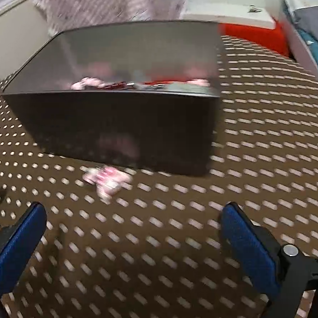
The real-world distance between point (60, 107) and the box at (120, 124) is approximately 3.8 centimetres.
In this image, the depth of point (103, 148) is roughly 14.2 centimetres.
The straight-line distance between point (221, 209) and point (103, 148) is 8.5 centimetres.
Between point (44, 19) and the box at (120, 124), the lens is nearest to the box at (120, 124).
Looking at point (221, 209) and point (233, 88), the camera sits closer to point (221, 209).
Of point (65, 71) and point (36, 253), the one sitting further away is point (65, 71).
